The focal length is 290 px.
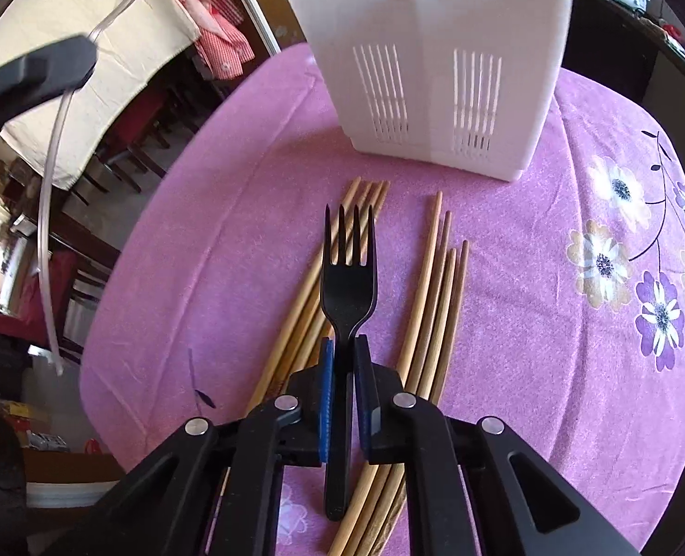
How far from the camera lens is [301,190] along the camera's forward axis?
0.690 feet

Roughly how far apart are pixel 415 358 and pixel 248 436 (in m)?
0.10

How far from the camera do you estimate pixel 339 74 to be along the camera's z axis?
0.14 metres

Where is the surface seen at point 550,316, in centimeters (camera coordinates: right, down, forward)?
(12.1, 2.2, 13.3)

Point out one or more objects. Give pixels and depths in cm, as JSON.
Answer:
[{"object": "white slotted holder", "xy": [439, 65], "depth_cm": 10.9}, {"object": "pink floral cloth", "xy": [550, 343], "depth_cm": 12.9}, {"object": "black fork", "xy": [349, 269], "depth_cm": 14.5}]

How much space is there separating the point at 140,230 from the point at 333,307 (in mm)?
259

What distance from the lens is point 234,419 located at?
0.16 m

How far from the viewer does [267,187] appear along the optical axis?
22.2 cm

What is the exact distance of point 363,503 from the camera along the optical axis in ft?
0.38

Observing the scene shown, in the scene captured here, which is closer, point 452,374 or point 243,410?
point 452,374

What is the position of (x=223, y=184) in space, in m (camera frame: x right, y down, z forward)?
(-0.110, -0.087, 0.241)

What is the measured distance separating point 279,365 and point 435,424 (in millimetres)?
115

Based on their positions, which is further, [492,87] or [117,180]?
[117,180]

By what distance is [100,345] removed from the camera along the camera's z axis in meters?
0.22

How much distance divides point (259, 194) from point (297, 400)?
0.18 metres

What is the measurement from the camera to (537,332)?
133 mm

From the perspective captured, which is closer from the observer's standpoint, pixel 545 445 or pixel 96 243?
pixel 545 445

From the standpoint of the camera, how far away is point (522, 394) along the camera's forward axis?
0.406 ft
